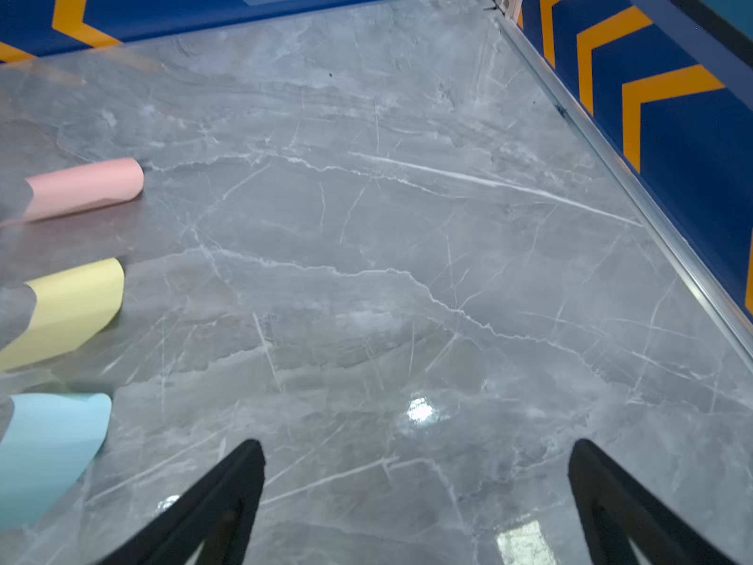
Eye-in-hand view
(1) Distance the end effector must still advance to draw even with the curled pink page @ <95, 185>, in cm?
Solution: Around 16.7 cm forward.
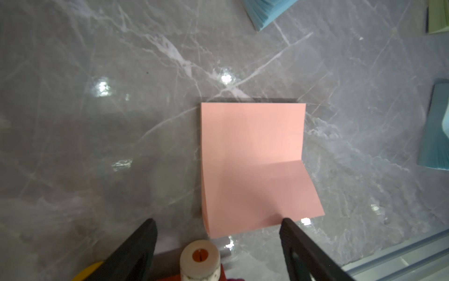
(2) Distance the end effector must still advance to draw even with the pink page @ <239, 161>, in cm?
Solution: Around 2.7 cm forward.
